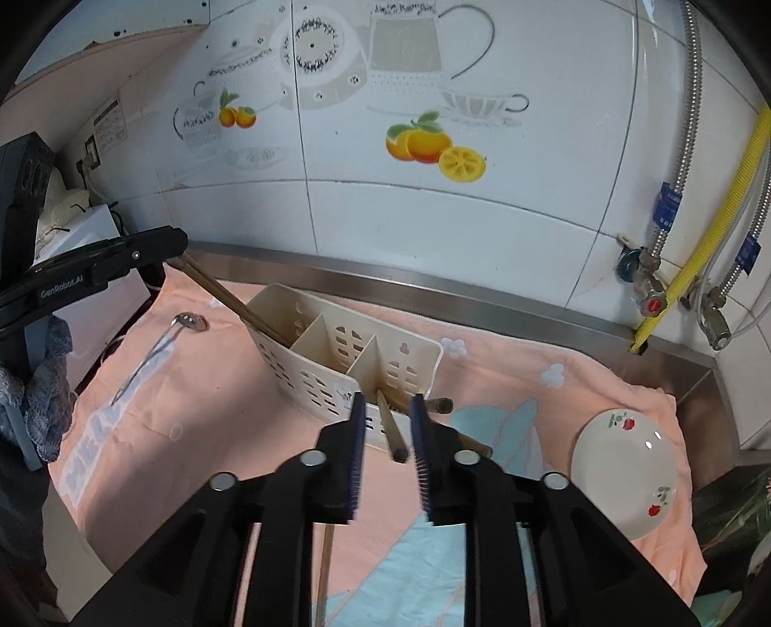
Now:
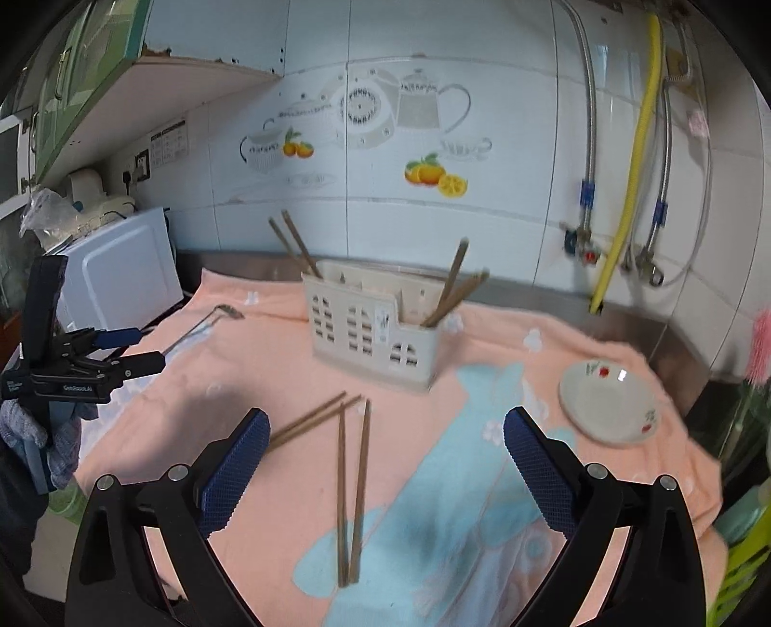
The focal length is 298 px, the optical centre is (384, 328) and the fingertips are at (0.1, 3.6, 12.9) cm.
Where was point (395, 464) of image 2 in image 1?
[363, 546]
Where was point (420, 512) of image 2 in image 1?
[385, 601]
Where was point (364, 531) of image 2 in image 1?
[326, 613]
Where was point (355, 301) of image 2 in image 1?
[307, 368]
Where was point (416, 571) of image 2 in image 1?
out of view
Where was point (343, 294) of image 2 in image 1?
[291, 357]
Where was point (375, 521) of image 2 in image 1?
[338, 605]
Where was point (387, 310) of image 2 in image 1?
[347, 388]
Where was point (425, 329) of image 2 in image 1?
[397, 412]
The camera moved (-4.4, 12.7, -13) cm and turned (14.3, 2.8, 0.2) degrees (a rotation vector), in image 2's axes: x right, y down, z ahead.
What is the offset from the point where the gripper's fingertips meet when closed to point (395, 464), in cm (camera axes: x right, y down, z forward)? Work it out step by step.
Same point in image 1: (363, 546)
Lens distortion: too large to triangulate
Depth by eye: about 30.9 cm
Right of the camera: about 1.2 cm
Down from the camera: about 15.3 cm
Offset = (right, down, depth) - fingertips = (1.2, 15.3, 30.9) - (0.1, 3.6, 12.9) = (1.1, 11.7, 18.0) cm
Between the fingers? no
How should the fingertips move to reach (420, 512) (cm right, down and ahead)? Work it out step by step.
Same point in image 1: (385, 601)
Lens distortion: too large to triangulate
Depth by eye: about 25.7 cm
Right of the camera: about 3.6 cm
Down from the camera: about 18.7 cm
Offset = (right, down, depth) - fingertips = (3.6, 18.7, 25.7) - (0.1, 3.6, 12.9) = (3.5, 15.1, 12.8) cm
Between the fingers? no
